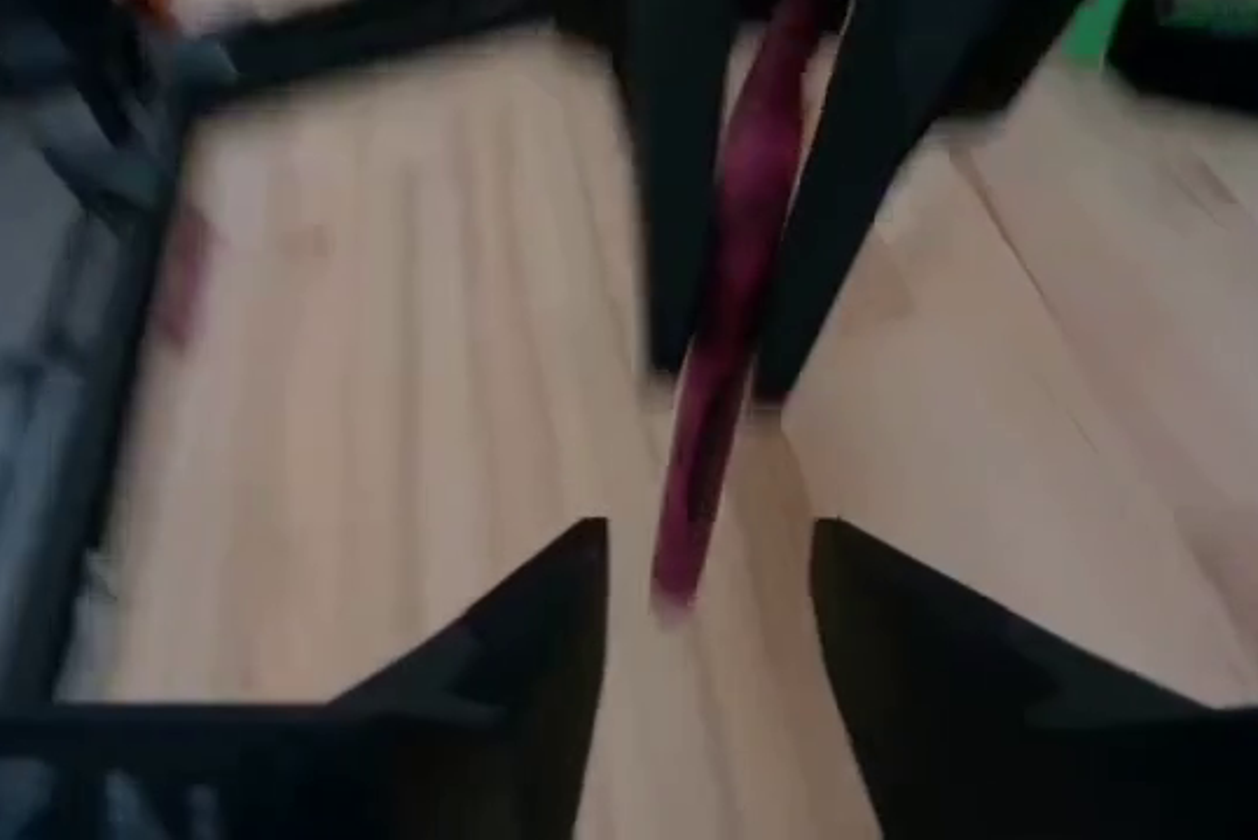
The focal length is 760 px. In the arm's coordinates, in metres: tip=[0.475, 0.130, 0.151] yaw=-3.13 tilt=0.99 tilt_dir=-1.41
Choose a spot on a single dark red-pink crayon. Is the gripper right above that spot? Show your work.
Single dark red-pink crayon: at (719, 326)
Going straight down, the gripper lands at: (799, 767)
Gap right in the picture ~ 0.005 m, after correcting for the viewing angle (in raw pixels, the point is left of the landing spot)
Gap up in the picture ~ 0.016 m
Picture right, in the arm's axes = (cos(yaw), sin(yaw)) = (cos(-3.13), sin(-3.13)) = (-1.000, -0.012)
Picture up, in the arm's axes = (-sin(yaw), cos(yaw)) = (0.012, -1.000)
Move = gap right * picture right + gap up * picture up = 0.005 * (-1.000, -0.012) + 0.016 * (0.012, -1.000) = (-0.005, -0.016) m
New position = tip + move = (0.475, 0.130) + (-0.005, -0.016) = (0.470, 0.114) m
Length of the move = sqrt((-0.005)**2 + (-0.016)**2) = 0.017 m
Lined up (within 0.02 m)? 0.017 < 0.02, so yes
